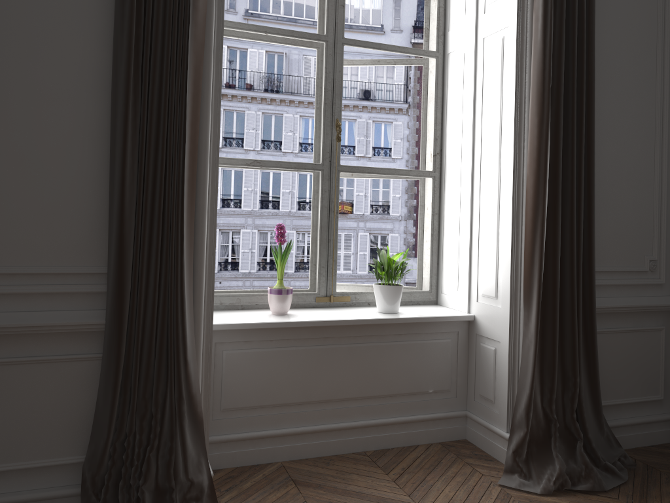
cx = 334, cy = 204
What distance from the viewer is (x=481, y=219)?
3.17 meters

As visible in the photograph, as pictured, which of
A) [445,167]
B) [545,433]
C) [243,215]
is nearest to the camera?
[545,433]

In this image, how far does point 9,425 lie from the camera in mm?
2129

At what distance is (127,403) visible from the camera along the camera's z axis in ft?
7.12

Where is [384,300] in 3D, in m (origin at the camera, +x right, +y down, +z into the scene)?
(0.27, 0.52, 3.14)

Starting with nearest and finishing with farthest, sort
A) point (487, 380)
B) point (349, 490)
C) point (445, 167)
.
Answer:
1. point (349, 490)
2. point (487, 380)
3. point (445, 167)

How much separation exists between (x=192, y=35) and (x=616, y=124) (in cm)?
231

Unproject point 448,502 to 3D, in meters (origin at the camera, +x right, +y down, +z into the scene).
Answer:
(0.49, 1.28, 2.48)

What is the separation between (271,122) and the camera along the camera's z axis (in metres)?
6.13

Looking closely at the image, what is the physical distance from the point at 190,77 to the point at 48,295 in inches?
38.8

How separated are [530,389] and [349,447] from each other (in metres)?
0.96

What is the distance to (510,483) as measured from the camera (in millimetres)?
2652

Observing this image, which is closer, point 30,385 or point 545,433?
point 30,385

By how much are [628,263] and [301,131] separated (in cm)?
379

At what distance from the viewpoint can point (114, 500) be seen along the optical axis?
2.10 metres

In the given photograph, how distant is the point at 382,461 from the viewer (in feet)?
9.44

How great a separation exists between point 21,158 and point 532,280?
2295 mm

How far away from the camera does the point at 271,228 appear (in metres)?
6.12

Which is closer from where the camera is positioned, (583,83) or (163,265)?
(163,265)

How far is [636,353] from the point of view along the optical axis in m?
3.20

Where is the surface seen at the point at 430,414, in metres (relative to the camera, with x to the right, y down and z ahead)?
(0.52, 1.14, 3.13)

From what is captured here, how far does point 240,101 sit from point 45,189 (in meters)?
3.98

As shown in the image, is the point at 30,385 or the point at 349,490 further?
the point at 349,490
